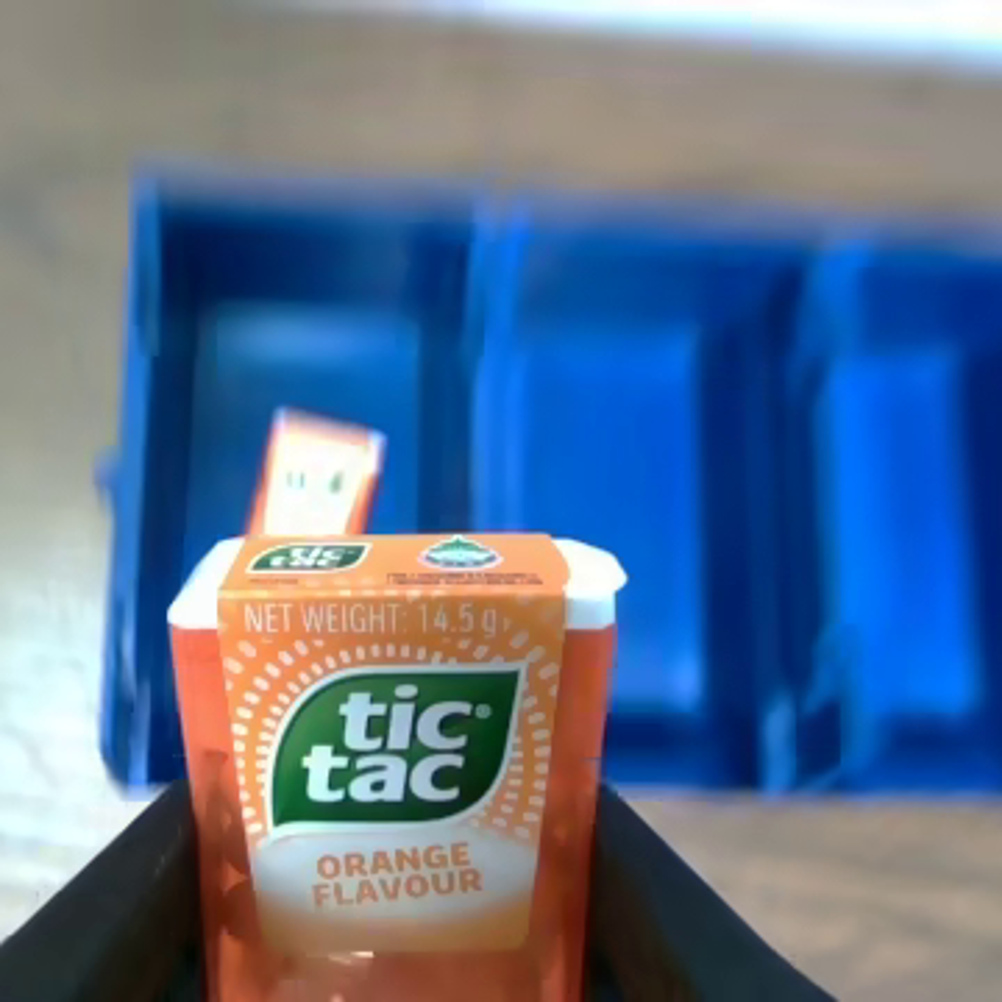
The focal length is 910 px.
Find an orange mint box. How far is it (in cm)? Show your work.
Location: (391, 658)
Edge pixels: (187, 768), (597, 768)
Size in the image = 597 - 187 = 410 px
True size ~ 3.5 cm
Distance = focal length * true size / size in the image = 910 * 3.5 / 410 = 7.8 cm
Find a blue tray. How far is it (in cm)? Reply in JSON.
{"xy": [825, 407], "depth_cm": 26.0}
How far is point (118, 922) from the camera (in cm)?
6.9
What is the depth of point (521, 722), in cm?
7.3
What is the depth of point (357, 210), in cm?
25.3
